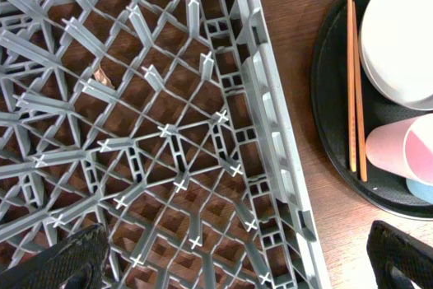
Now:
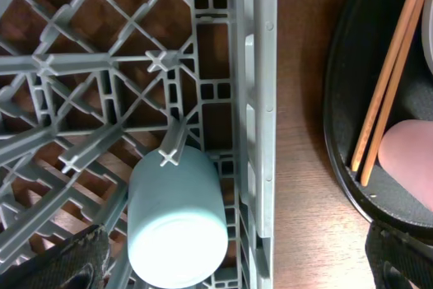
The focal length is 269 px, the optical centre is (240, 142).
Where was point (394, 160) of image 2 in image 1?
[377, 154]
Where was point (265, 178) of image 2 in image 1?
[296, 168]
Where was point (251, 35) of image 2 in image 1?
[267, 93]
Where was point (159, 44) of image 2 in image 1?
[205, 113]
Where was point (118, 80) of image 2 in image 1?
[182, 141]
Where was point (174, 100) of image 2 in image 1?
[220, 147]
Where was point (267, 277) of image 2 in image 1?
[315, 240]
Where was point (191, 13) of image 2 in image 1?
[221, 91]
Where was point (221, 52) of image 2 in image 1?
[243, 110]
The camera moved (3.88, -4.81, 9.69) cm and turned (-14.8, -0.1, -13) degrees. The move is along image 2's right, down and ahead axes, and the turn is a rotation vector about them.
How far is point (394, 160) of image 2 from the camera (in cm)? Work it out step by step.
Match in image 1: (377, 154)
Lens distortion: small
With the camera's turn undone = (377, 154) rotated by (14.8, 0.1, 13) degrees = (380, 116)
Shift in y = 116 − 160 = -44 px
Pixels from centre = 116 − 142 = -26 px
Depth = (focal length × move down − pixels from centre × move ahead) / shift = (269 × (-4.81) − (-26) × 9.69) / (-44) = (-1293.89 − (-251.94)) / (-44) = -1041.95 / (-44) = 23.7 cm
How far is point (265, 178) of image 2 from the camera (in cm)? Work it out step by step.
Match in image 1: (296, 168)
Lens distortion: small
With the camera's turn undone = (296, 168) rotated by (14.8, 0.1, 13) degrees = (297, 111)
Shift in y = 111 − 178 = -67 px
Pixels from centre = 111 − 142 = -31 px
Depth = (focal length × move down − pixels from centre × move ahead) / shift = (269 × (-4.81) − (-31) × 9.69) / (-67) = (-1293.89 − (-300.39)) / (-67) = -993.5 / (-67) = 14.8 cm
